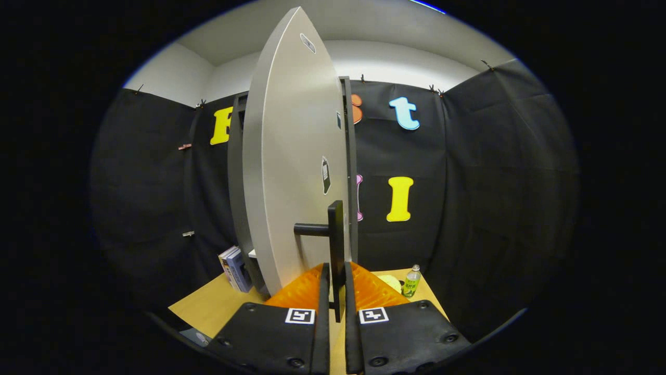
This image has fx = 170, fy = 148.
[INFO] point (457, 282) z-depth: 70.9 cm
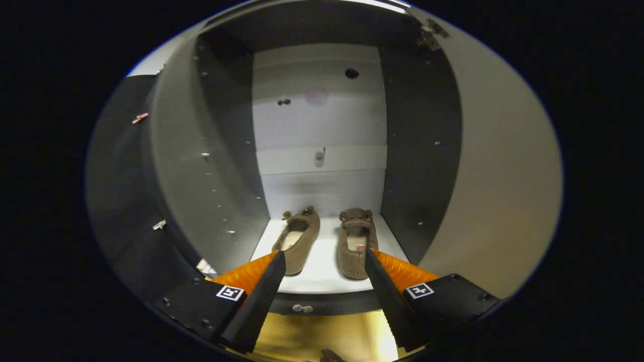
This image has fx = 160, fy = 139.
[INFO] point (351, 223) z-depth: 33.7 cm
